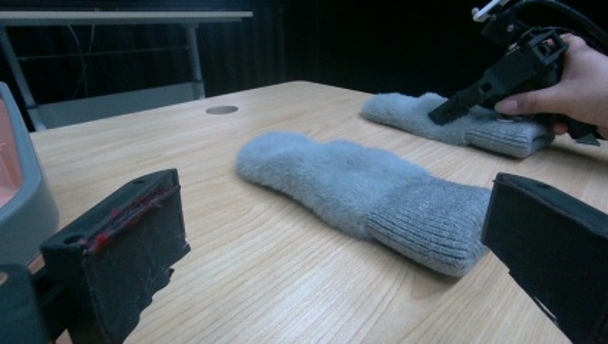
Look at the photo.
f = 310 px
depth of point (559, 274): 3 inches
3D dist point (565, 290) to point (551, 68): 12 inches
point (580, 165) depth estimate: 12 inches
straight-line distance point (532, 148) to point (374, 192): 9 inches
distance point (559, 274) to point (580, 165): 13 inches
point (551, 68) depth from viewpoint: 12 inches
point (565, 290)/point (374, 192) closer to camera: Point (565, 290)
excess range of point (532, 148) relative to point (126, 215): 10 inches
